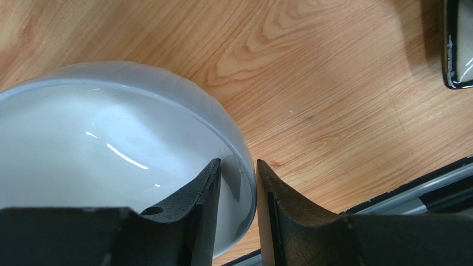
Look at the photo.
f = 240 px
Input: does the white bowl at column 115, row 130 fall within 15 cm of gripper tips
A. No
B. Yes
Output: B
